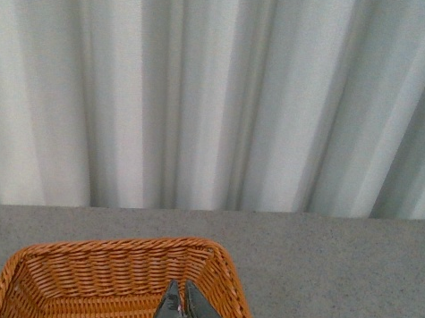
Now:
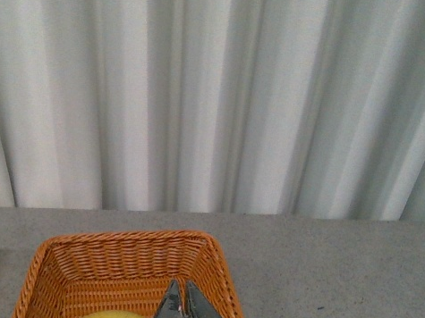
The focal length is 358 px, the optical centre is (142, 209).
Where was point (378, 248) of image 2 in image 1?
[410, 254]
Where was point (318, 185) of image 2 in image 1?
[339, 179]
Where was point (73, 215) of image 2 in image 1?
[57, 214]
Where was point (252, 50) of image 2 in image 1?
[268, 18]
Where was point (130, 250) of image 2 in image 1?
[121, 262]
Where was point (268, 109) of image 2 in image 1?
[285, 90]
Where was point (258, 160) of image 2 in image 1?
[270, 150]
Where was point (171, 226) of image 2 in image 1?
[169, 227]
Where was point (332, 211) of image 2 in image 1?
[355, 208]
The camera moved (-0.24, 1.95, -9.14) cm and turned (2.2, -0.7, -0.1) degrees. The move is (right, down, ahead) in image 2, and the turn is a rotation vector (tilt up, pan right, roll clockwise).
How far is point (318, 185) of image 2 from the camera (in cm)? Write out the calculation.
Same point in image 1: (339, 179)
Lens distortion: small
Without the rotation = (339, 179) rotated by (-2.2, 0.7, 0.1) degrees = (344, 193)
Parallax in x = 344 - 318 = 26 px
Pixels from centre = 344 - 142 = 202 px
Depth = (focal length * move right - pixels from centre * move ahead) / parallax = (358 * (-0.24) - 202 * (-9.14)) / 26 = (-85.92 - (-1846.28)) / 26 = 1760.36 / 26 = 67.7 cm
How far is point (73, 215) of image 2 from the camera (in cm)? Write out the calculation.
Same point in image 1: (57, 214)
Lens distortion: small
Without the rotation = (57, 214) rotated by (-2.2, 0.7, 0.1) degrees = (61, 228)
Parallax in y = 228 - 215 = 13 px
Pixels from centre = 228 - 209 = 19 px
Depth = (focal length * move down - pixels from centre * move ahead) / parallax = (358 * 1.95 - 19 * (-9.14)) / 13 = (698.1 - (-173.66)) / 13 = 871.76 / 13 = 67.1 cm
